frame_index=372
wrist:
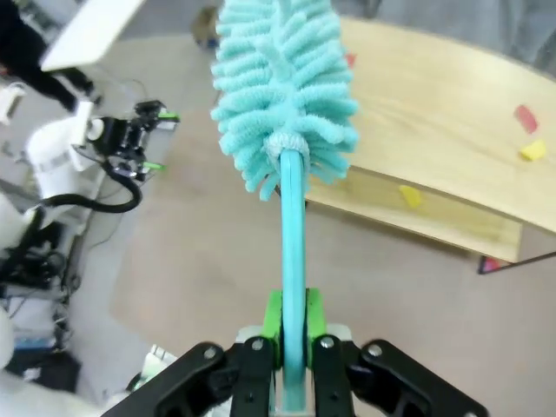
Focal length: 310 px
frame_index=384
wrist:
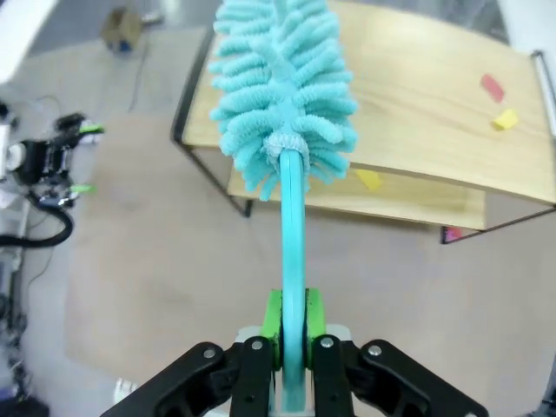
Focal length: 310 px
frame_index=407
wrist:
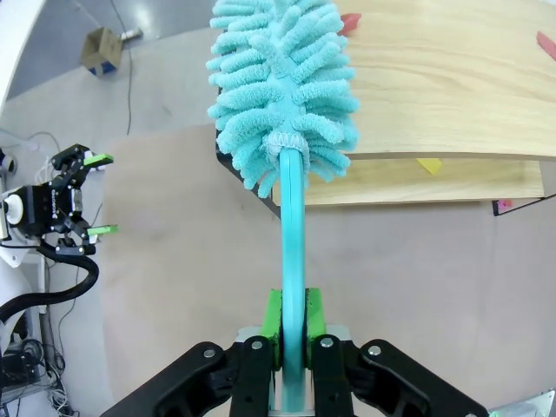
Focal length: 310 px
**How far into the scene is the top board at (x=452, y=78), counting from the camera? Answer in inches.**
approximately 7.8 inches

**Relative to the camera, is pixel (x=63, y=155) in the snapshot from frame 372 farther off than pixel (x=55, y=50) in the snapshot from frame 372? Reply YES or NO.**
NO

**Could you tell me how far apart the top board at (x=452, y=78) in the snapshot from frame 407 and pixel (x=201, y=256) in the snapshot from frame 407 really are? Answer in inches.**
approximately 19.2 inches

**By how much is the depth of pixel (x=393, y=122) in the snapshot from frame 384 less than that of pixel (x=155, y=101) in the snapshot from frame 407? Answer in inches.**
53.7 inches

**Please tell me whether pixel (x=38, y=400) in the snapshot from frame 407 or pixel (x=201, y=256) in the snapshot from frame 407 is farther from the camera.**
pixel (x=38, y=400) in the snapshot from frame 407

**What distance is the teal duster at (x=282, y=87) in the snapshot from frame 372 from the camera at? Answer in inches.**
approximately 5.0 inches

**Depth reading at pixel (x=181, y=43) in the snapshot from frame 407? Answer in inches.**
approximately 65.6 inches

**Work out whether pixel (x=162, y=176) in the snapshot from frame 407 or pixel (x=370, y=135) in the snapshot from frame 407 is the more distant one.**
pixel (x=162, y=176) in the snapshot from frame 407

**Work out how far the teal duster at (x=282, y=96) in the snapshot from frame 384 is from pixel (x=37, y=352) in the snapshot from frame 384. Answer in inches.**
approximately 87.3 inches

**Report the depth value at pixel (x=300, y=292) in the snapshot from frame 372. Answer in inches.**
approximately 4.8 inches

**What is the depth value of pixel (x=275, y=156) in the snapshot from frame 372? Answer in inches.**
approximately 5.1 inches

